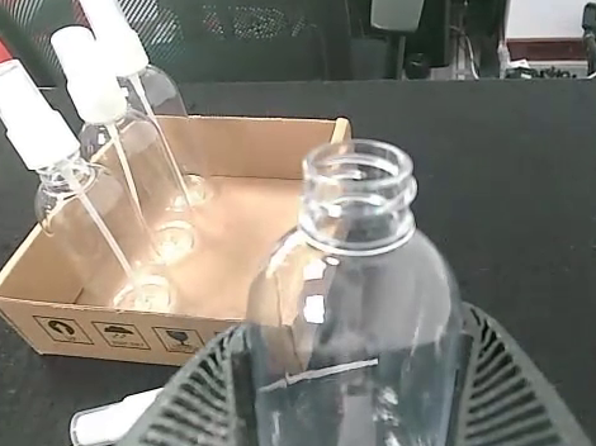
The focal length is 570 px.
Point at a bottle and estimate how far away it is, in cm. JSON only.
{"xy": [353, 330], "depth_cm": 10.2}
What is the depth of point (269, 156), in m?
0.376
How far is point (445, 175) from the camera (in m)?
0.373
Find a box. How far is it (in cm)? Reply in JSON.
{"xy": [254, 156], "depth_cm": 37.8}
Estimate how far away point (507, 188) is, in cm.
36.0
